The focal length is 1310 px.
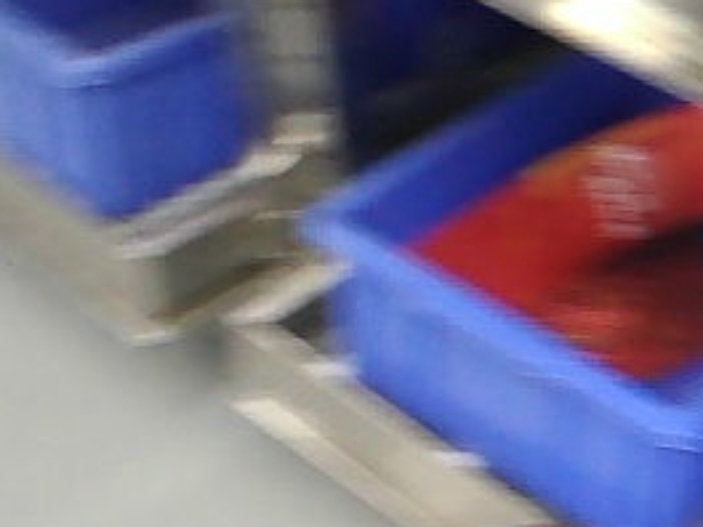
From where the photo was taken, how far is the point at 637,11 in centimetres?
78.6

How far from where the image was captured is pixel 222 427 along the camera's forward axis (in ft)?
3.887

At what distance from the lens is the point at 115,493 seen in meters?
1.142

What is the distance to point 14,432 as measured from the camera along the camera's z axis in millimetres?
1213
